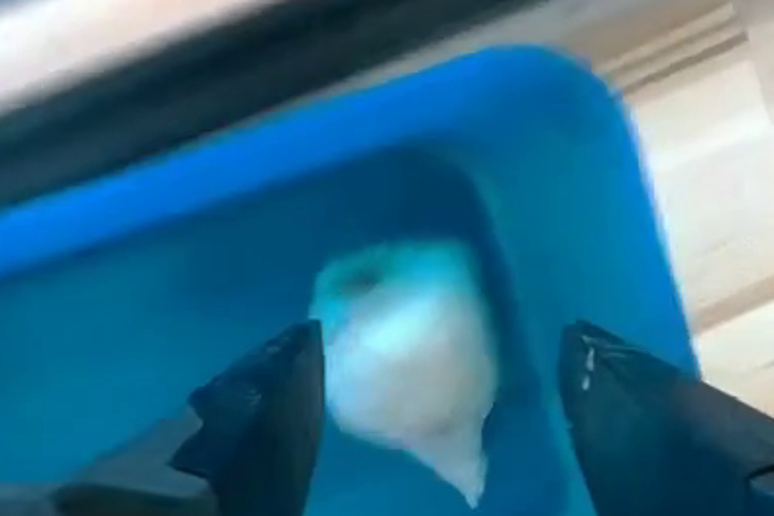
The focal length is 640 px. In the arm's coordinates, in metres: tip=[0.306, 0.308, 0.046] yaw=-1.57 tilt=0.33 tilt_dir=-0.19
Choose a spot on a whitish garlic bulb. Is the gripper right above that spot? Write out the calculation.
Whitish garlic bulb: at (407, 377)
Where the gripper would land: (427, 324)
Gap right in the image ~ -0.004 m
Gap up in the image ~ -0.012 m
Image right, in the arm's axes = (cos(yaw), sin(yaw)) = (cos(-1.57), sin(-1.57)) = (0.001, -1.000)
Image up, in the arm's axes = (-sin(yaw), cos(yaw)) = (1.000, 0.001)
Move = gap right * image right + gap up * image up = -0.004 * (0.001, -1.000) + (-0.012) * (1.000, 0.001) = (-0.012, 0.004) m
New position = tip + move = (0.306, 0.308) + (-0.012, 0.004) = (0.294, 0.312) m
Distance to move = sqrt((-0.012)**2 + 0.004**2) = 0.013 m
Lined up (within 0.02 m)? 0.013 < 0.02, so yes
